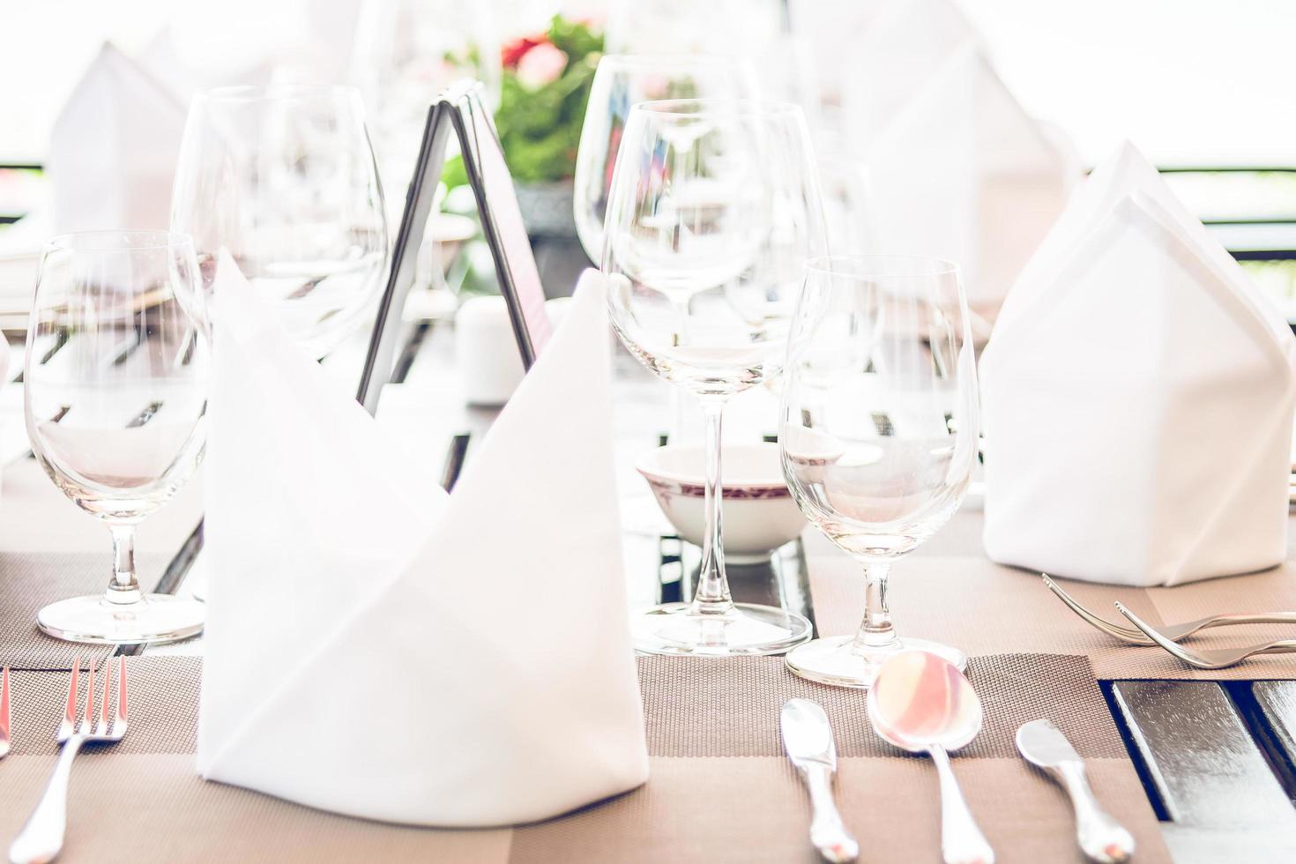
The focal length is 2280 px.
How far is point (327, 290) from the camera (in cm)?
107.3
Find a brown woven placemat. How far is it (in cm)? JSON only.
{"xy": [767, 685], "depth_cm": 90.2}
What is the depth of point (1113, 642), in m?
0.95
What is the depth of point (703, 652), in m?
0.94
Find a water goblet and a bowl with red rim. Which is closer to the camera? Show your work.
Water goblet: pixel (876, 432), depth ≈ 86.9 cm
Bowl with red rim: pixel (741, 497), depth ≈ 105.1 cm
Compare the depths: 86.9 < 105.1
Closer to the camera: water goblet
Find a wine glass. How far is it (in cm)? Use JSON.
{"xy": [711, 302], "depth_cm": 96.3}
